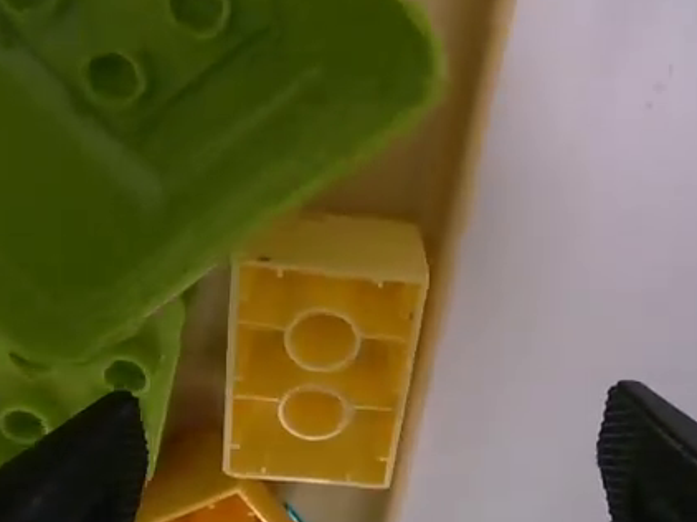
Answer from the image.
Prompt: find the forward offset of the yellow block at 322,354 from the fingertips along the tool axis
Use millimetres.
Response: 22 mm

